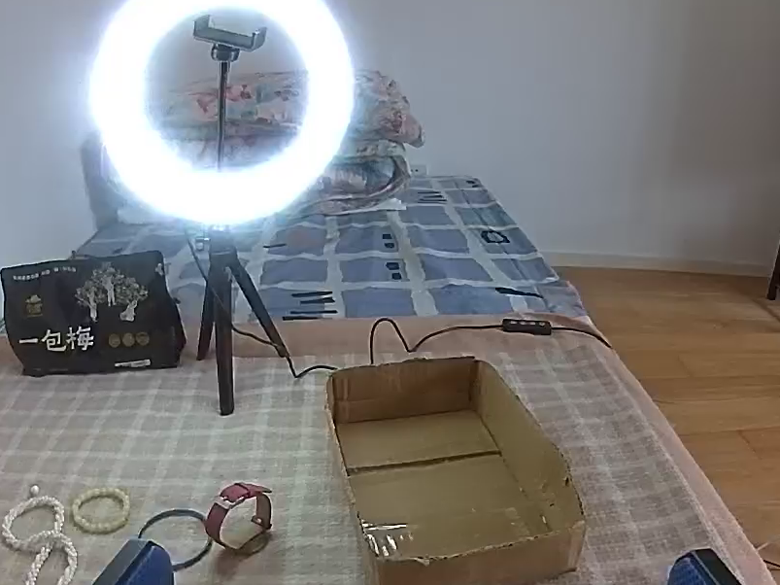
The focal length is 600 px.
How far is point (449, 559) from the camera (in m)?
0.392
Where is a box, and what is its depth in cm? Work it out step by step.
Location: (466, 503)
Edges: (351, 496), (558, 449)
Size in pixels = √((558 - 351)² + (496 - 449)²) = 212 px
Actual size ≈ 18.8 cm
Depth = focal length · actual size / size in pixels = 600 · 18.8 / 212 = 53.2 cm
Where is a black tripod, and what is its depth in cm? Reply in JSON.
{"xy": [223, 271], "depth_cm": 63.8}
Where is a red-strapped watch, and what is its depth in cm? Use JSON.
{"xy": [240, 491], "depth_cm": 45.9}
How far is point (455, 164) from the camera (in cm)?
181.6
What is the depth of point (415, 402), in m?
0.633
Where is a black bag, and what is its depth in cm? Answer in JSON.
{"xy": [83, 315], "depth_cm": 66.8}
